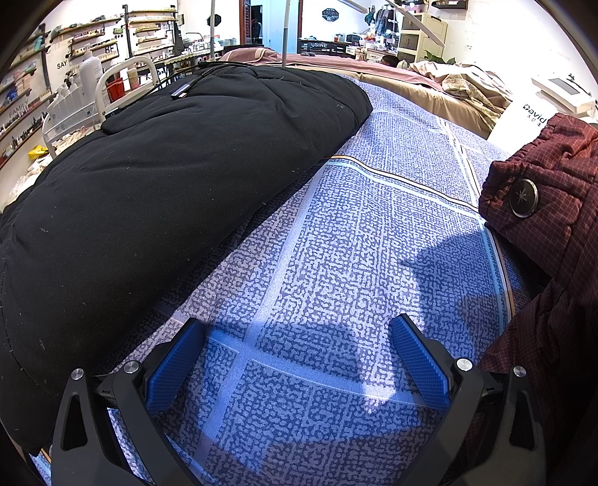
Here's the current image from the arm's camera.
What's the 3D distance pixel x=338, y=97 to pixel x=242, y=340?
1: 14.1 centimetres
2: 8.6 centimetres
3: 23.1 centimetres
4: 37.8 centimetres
3
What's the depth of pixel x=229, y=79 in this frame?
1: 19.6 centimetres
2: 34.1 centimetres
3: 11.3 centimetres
1
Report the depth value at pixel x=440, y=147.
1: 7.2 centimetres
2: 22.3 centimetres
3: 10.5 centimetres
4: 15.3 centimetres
2
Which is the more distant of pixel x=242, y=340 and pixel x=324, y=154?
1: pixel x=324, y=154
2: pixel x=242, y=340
1
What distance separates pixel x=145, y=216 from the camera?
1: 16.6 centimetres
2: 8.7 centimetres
2
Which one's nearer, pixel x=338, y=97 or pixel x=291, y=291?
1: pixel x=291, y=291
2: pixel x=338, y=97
1
